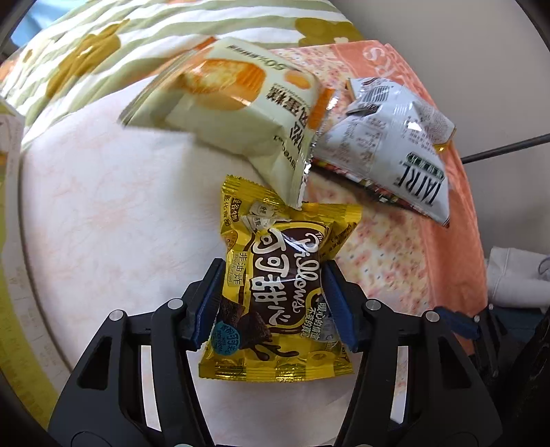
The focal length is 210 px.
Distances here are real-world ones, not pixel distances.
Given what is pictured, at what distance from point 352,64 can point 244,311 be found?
0.914 feet

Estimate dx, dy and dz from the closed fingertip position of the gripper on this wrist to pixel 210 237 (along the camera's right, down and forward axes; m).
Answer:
(-0.044, -0.017, 0.009)

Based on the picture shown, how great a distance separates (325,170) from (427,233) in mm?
138

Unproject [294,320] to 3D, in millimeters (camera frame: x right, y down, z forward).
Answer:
(9, 52, 92)

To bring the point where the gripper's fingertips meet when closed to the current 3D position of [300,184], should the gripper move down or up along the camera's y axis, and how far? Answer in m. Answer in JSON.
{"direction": "up", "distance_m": 0.050}

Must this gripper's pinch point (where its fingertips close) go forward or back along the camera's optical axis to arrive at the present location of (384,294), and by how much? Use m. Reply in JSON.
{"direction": "forward", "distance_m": 0.039}

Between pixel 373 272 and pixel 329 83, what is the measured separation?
19.7cm

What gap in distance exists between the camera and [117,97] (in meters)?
0.133

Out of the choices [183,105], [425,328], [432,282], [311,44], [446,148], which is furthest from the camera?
[311,44]

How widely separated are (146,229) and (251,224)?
80 mm

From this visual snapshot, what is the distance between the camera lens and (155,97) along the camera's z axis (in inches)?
3.26

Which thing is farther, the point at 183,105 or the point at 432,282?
the point at 432,282

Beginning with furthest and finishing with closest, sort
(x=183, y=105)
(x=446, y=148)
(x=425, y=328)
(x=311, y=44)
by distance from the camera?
(x=311, y=44) > (x=446, y=148) > (x=183, y=105) > (x=425, y=328)

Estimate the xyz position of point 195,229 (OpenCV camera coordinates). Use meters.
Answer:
(-0.055, 0.011, 0.137)

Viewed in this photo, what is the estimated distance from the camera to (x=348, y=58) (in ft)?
0.678

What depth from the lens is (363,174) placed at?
13.8 centimetres

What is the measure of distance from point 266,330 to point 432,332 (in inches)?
2.92

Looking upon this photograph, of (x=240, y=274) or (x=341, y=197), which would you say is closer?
(x=240, y=274)

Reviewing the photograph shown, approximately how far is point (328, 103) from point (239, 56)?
6.3 centimetres

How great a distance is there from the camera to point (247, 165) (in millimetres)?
153

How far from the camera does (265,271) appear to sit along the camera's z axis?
96 mm

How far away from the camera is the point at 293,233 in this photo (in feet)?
0.334

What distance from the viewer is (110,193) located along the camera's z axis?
0.122 m

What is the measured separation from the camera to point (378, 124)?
125 millimetres

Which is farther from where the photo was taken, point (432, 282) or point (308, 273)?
point (432, 282)

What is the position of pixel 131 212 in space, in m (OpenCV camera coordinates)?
(-0.103, 0.000, 0.126)

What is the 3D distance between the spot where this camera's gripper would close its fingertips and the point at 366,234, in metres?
0.090
